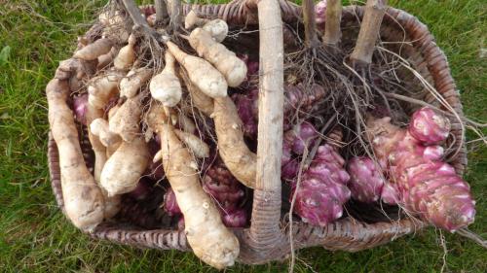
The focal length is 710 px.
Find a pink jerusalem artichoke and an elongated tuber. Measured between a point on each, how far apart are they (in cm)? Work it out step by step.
Pink jerusalem artichoke: pixel (422, 172), depth ≈ 70.0 cm
Elongated tuber: pixel (194, 200), depth ≈ 69.2 cm
Difference across the image ≈ 22.6 cm
Depth difference = 70.0 - 69.2 = 0.8 cm
Straight-line distance = √(difference across the image² + depth difference²) = √(22.6² + 0.8²) = 22.6 cm
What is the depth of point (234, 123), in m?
0.701
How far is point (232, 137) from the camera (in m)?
0.698
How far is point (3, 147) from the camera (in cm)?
92.7
